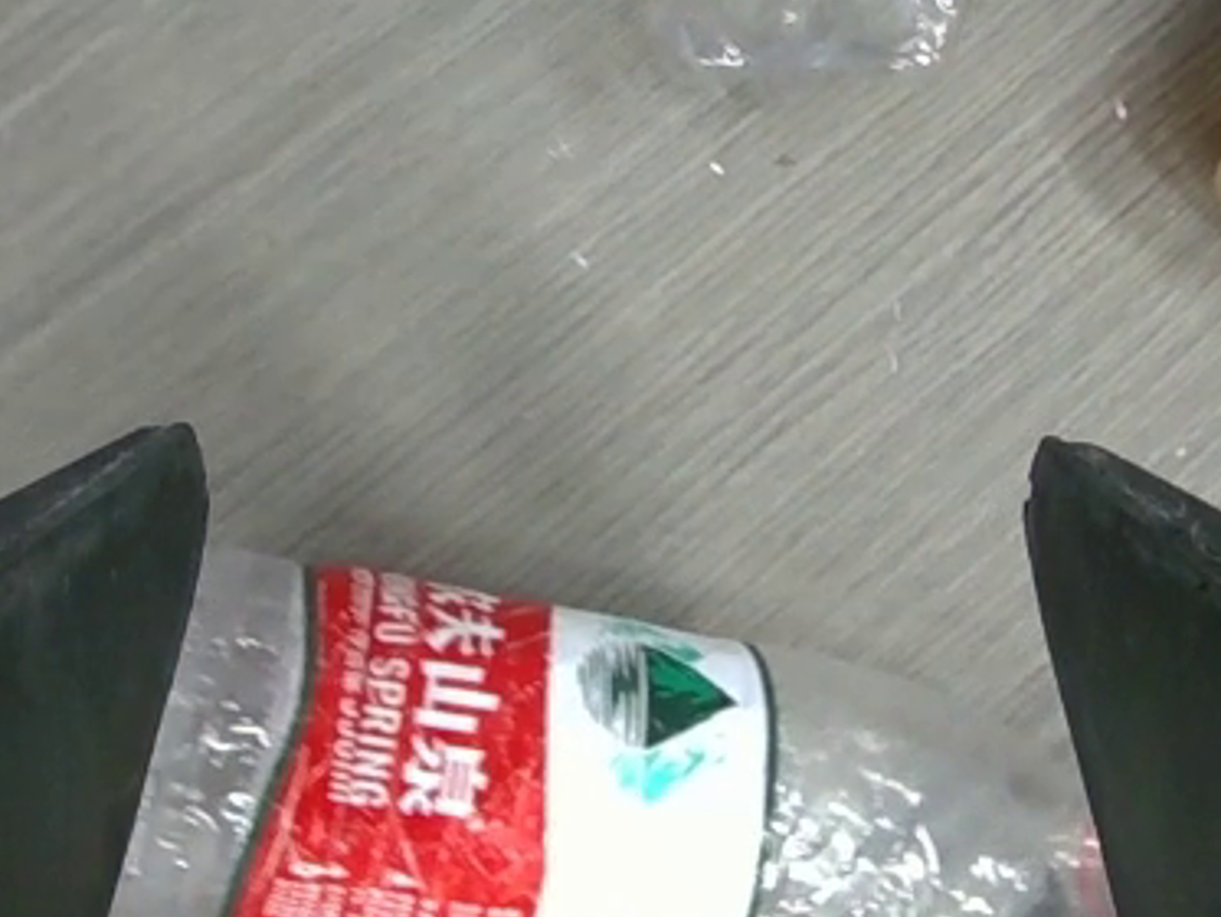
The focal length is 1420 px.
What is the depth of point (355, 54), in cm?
27.9
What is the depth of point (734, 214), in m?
0.30
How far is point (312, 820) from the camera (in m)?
0.22
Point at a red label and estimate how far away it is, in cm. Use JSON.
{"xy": [387, 882], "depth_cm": 22.0}
